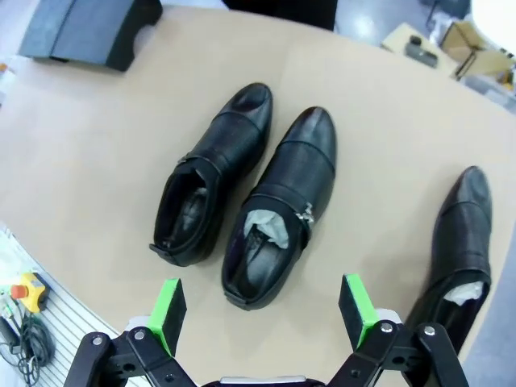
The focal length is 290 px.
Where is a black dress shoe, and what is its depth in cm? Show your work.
Pixel: (230, 148)
Edge pixels: (185, 156), (235, 183)
Span in pixels = sqrt((235 - 185)^2 + (183 - 156)^2) = 57 px
Actual span ≈ 6.9 cm
Distance = focal length * actual span / span in pixels = 290 * 6.9 / 57 = 35.1 cm
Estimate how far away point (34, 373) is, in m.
0.541
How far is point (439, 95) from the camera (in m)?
0.376
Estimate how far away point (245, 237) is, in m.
0.337
